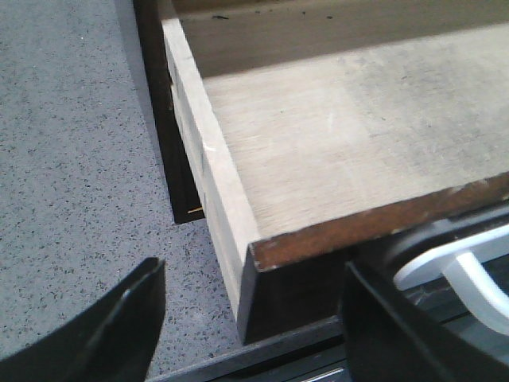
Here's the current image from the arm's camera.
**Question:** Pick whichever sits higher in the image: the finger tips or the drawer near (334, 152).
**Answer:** The drawer near (334, 152) is higher in the image.

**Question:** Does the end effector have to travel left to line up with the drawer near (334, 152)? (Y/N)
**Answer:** N

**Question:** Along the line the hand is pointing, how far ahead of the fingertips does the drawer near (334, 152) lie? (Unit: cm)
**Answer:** 12.5 centimeters more.

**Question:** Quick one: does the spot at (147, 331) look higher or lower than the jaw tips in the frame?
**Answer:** The spot at (147, 331) is lower in the frame.

